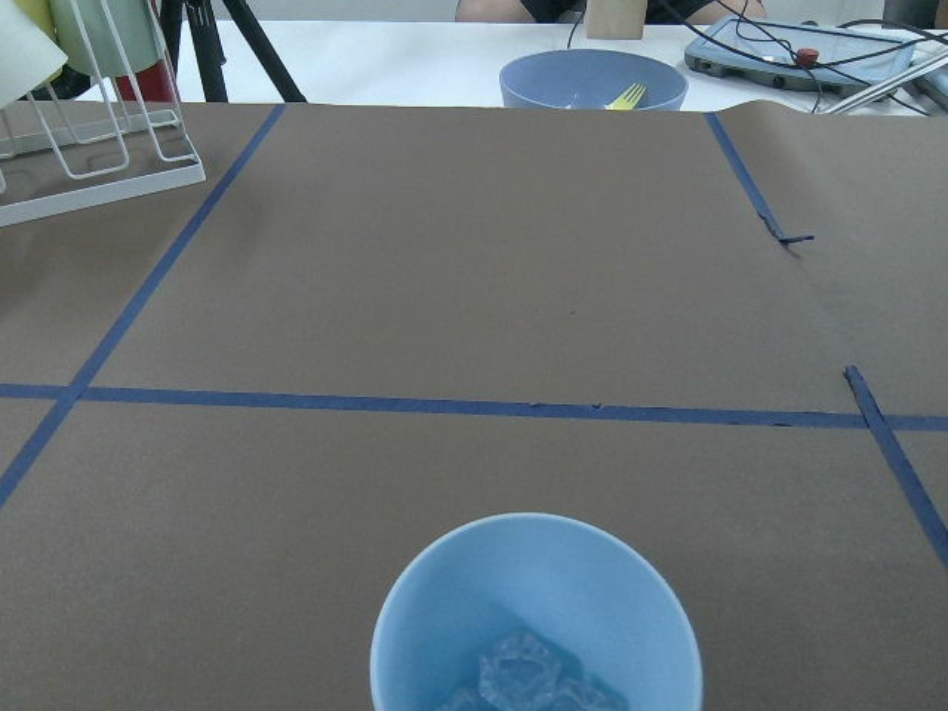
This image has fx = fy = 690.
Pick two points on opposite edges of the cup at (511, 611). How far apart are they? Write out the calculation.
True span ≈ 7.3 cm
Edges: (381, 611), (683, 611)
Apparent span = 683 − 381 = 302 px
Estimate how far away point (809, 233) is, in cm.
47.0
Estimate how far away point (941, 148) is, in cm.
57.2
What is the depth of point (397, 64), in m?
1.043
